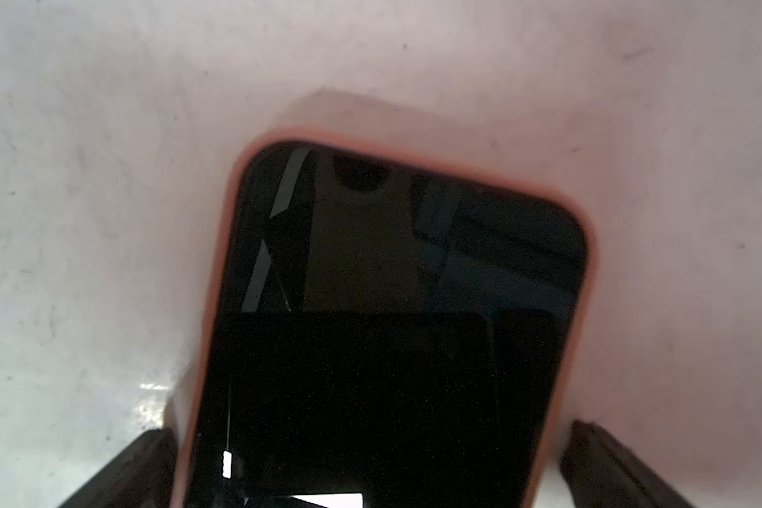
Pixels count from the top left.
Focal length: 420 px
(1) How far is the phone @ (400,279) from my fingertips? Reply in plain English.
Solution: Distance from the fingertips to the phone @ (400,279): 0.040 m.
